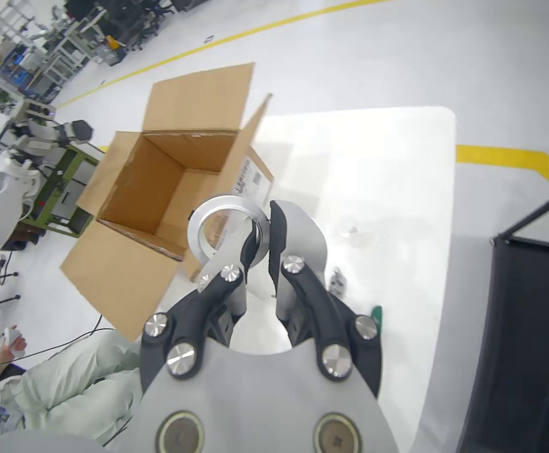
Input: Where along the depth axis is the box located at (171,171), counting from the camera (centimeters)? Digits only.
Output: 57.0
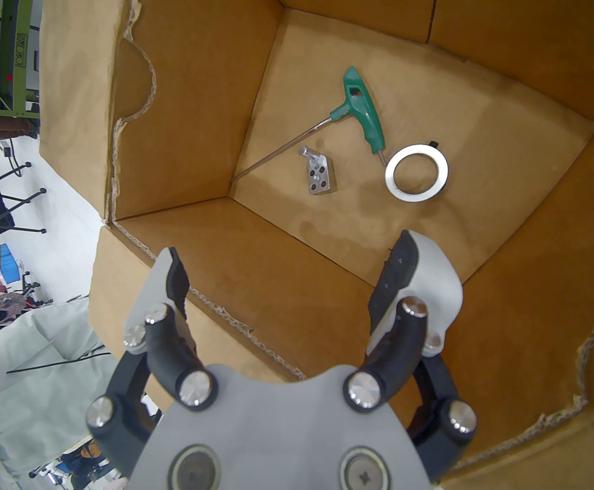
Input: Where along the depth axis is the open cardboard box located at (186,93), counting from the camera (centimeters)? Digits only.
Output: 18.7
